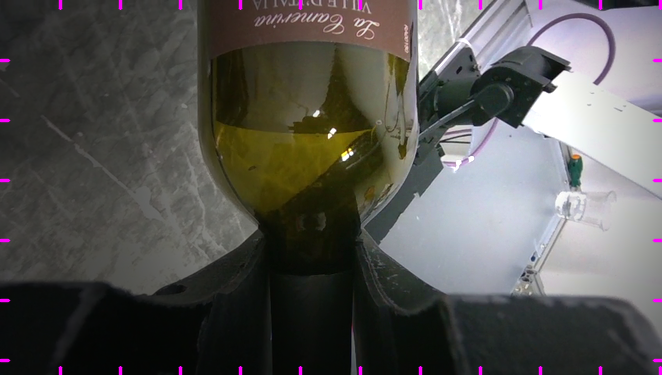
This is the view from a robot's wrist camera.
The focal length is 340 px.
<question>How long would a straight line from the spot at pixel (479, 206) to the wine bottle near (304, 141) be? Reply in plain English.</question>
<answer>I'd say 57.4 centimeters.</answer>
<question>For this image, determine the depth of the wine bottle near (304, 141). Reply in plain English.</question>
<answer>The camera is 8.7 centimeters from the wine bottle near (304, 141).</answer>
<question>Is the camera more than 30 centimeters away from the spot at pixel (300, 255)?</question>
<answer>no</answer>
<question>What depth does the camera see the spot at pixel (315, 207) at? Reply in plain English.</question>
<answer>I'd estimate 9.5 centimeters.</answer>
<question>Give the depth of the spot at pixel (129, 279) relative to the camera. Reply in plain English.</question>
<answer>It's 29.1 centimeters away.</answer>
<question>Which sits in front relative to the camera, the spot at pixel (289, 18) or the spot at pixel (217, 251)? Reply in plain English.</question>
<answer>It's the spot at pixel (289, 18).</answer>
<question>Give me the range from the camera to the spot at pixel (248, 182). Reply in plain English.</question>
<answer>Somewhere near 9.4 centimeters.</answer>
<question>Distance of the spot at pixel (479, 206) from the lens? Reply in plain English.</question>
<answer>I'd estimate 59.2 centimeters.</answer>
